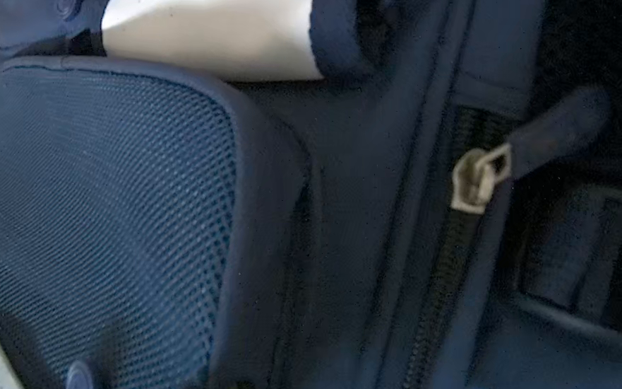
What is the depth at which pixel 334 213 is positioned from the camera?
0.121 metres

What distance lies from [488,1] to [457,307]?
0.067 meters

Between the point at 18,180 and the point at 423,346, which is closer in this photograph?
the point at 423,346

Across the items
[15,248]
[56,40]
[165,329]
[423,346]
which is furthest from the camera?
[56,40]

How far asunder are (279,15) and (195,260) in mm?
60

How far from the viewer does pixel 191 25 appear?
13.7cm

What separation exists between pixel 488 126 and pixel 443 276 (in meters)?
0.035

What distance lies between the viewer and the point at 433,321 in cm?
12.6

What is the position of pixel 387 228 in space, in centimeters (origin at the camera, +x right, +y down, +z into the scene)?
(1.7, 0.7, 11.9)

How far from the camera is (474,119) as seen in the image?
118mm

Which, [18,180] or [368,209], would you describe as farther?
[18,180]

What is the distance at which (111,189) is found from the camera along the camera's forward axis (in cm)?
12.5

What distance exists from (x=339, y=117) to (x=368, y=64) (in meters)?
0.015

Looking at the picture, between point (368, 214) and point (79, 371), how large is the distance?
82 mm

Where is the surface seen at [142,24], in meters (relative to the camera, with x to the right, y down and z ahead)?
(-0.057, -0.054, 0.149)

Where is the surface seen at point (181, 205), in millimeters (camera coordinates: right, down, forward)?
(-31, 2, 108)

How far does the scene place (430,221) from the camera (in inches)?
4.79

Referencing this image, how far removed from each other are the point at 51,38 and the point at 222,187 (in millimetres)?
157

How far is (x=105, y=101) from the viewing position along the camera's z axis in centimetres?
13.4

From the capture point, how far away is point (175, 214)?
4.27 inches

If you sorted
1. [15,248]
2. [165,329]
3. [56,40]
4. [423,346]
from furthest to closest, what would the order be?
[56,40] → [15,248] → [423,346] → [165,329]

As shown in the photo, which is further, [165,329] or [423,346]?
[423,346]

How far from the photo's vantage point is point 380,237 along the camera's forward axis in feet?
0.391
